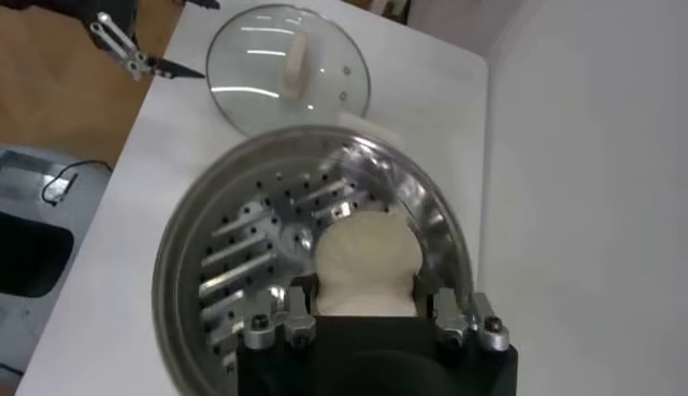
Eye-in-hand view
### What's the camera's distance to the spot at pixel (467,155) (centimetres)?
66 cm from the camera.

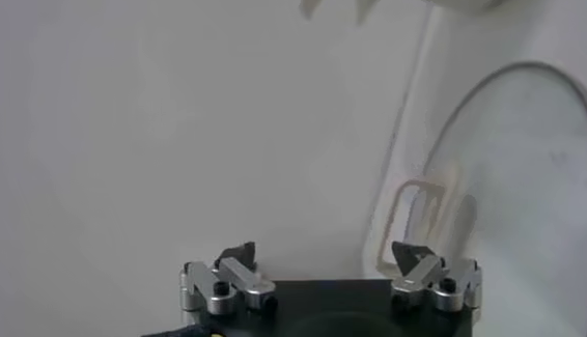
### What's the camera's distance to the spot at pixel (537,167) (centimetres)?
21 cm from the camera.

